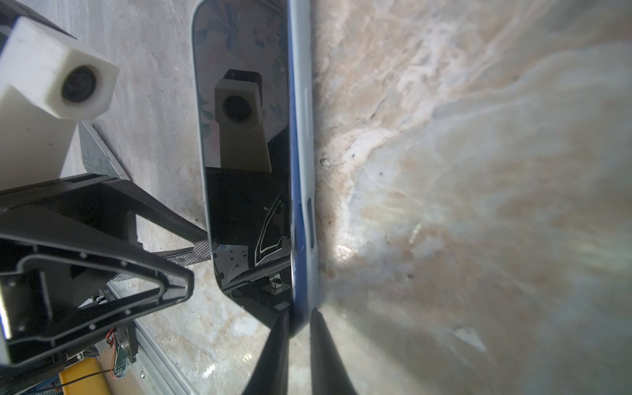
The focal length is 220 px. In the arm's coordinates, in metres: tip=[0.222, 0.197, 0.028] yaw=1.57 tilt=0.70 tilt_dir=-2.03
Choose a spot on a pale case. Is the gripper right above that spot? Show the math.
Pale case: at (305, 137)
Where the gripper would land: (304, 317)
Error right in the image ≈ -0.002 m
Error up in the image ≈ 0.073 m
Image right, in the arm's axes = (cos(yaw), sin(yaw)) = (cos(1.57), sin(1.57)) = (0.001, 1.000)
Image up, in the arm's axes = (-sin(yaw), cos(yaw)) = (-1.000, 0.001)
Move = error right * image right + error up * image up = -0.002 * (0.001, 1.000) + 0.073 * (-1.000, 0.001) = (-0.073, -0.002) m
Target = tip + move = (0.222, 0.197) + (-0.073, -0.002) = (0.149, 0.195) m
Length of the move = sqrt((-0.073)^2 + (-0.002)^2) = 0.073 m
Lined up (within 0.02 m)? 0.073 >= 0.02, so no
